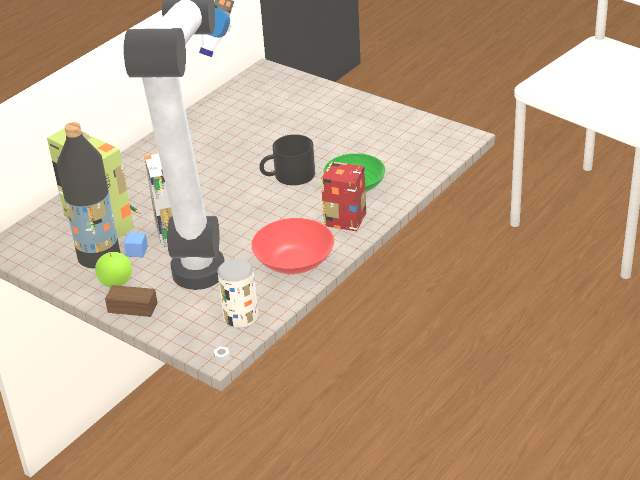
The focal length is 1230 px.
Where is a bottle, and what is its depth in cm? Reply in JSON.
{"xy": [86, 198], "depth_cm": 238.9}
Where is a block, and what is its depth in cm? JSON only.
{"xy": [131, 300], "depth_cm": 234.6}
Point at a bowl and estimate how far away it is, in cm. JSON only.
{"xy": [292, 245], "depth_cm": 250.9}
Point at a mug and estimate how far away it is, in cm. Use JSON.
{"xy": [291, 160], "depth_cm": 264.9}
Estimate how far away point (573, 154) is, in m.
3.93
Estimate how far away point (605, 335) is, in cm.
324.9
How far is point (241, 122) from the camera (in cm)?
290.9
